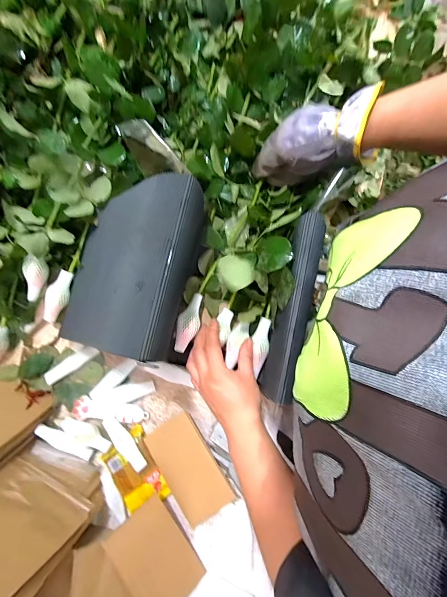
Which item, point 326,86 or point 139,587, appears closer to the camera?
point 139,587

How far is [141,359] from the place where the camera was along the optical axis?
0.287 meters

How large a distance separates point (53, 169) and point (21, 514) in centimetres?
48.4

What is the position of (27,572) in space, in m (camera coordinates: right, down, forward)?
(-0.196, 0.274, 0.291)

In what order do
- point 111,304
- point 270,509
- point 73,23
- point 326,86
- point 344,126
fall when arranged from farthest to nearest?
point 73,23, point 326,86, point 344,126, point 111,304, point 270,509

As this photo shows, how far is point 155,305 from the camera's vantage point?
305 millimetres

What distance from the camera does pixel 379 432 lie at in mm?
139

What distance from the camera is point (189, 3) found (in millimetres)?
592

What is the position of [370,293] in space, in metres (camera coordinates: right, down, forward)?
(0.090, -0.003, 0.178)

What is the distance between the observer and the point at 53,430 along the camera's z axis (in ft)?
1.480

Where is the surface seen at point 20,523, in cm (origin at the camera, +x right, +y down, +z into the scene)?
(-22.8, 25.3, 32.8)

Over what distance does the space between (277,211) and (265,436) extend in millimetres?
308

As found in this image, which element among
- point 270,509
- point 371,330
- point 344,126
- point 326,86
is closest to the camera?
point 371,330

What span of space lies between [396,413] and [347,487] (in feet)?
0.170

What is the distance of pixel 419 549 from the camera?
0.119 meters

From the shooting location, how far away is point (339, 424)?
0.160 metres

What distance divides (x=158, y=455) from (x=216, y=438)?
9.3 cm

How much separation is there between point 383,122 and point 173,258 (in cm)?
30.4

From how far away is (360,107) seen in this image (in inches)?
14.13

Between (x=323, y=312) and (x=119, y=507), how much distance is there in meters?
0.435

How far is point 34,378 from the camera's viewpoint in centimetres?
47.8

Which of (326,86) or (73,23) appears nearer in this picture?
(326,86)

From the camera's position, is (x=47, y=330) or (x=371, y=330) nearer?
(x=371, y=330)
